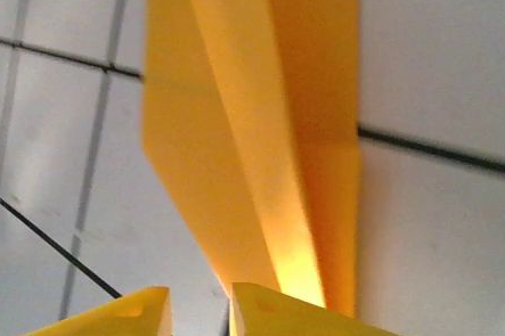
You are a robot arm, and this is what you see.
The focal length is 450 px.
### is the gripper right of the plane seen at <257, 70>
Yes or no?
No.

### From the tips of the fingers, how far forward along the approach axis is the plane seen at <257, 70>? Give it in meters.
About 0.076 m.

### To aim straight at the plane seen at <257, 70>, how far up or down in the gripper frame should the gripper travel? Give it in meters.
0.027 m up.

